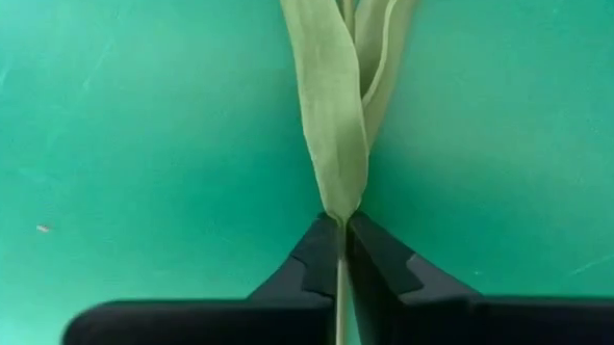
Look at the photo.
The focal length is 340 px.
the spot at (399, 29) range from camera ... 10.1 cm
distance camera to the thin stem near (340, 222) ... 9.9 cm
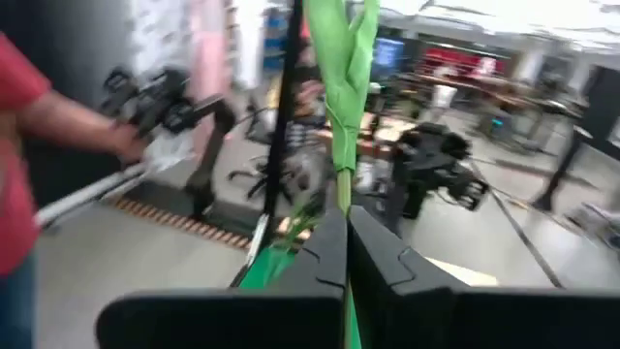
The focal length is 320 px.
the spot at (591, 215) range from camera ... 403.3 cm
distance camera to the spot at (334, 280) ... 6.2 cm
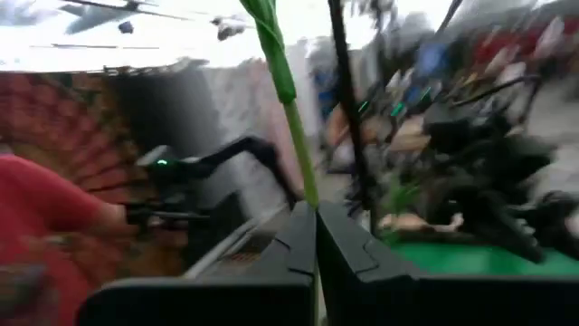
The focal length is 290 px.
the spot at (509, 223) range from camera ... 31.7 cm
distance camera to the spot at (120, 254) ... 202.0 cm
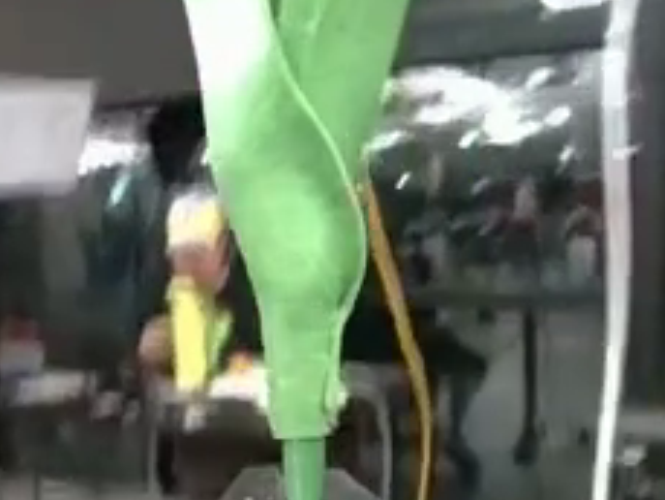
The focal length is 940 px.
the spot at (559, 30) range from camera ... 336.6 cm
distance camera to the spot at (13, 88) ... 329.3 cm
